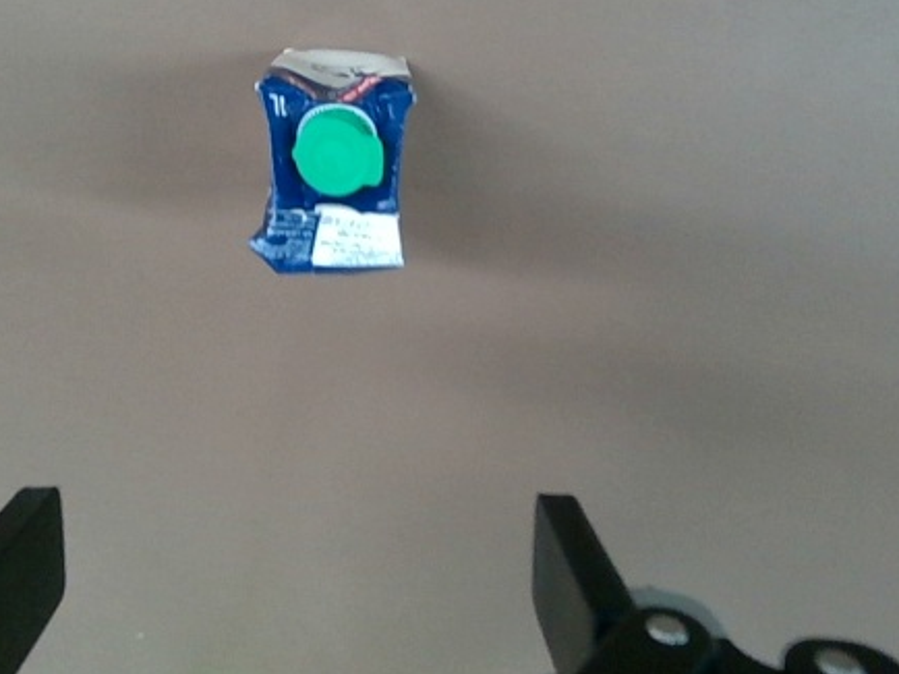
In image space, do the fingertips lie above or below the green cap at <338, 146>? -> Below.
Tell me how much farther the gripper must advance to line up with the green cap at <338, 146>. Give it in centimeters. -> 14.6 cm.
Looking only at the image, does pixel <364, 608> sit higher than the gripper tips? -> Nope.
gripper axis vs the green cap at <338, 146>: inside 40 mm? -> Nope.
